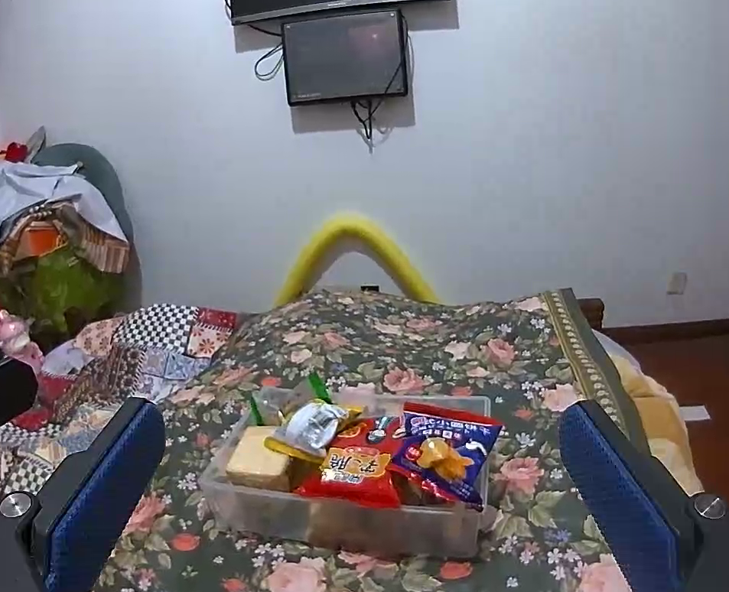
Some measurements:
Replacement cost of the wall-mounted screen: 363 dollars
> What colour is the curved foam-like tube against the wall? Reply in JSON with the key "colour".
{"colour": "yellow"}
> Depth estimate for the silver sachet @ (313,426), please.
42 cm
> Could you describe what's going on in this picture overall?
A clear plastic box of packaged snacks sits on a bed covered with a dark floral spread, with two blue gripper fingers reaching in from either side. Behind it is a plain pale wall with dark screens mounted high up, and a pile of fabrics and other items is heaped on the left.
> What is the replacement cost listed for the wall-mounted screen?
The listed replacement cost is 363 dollars.
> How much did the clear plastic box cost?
Can't tell from the photo.
